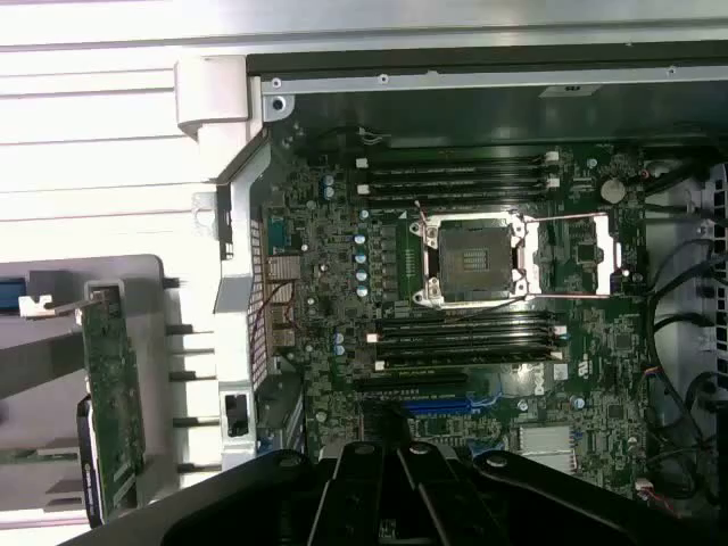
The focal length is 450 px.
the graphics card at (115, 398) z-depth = 315 millimeters
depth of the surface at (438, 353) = 358 millimeters
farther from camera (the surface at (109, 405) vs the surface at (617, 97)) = the surface at (109, 405)
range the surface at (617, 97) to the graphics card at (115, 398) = 370 millimeters
